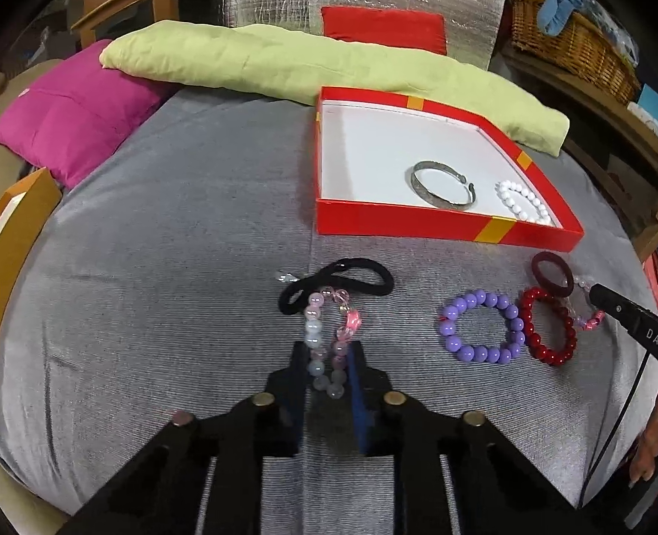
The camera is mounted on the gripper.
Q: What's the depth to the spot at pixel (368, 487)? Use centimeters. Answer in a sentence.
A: In this image, the depth of the spot at pixel (368, 487) is roughly 9.1 cm.
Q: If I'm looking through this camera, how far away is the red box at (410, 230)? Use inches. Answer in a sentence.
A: From where the picture was taken, the red box at (410, 230) is about 6.8 in away.
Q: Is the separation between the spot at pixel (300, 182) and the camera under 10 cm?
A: No.
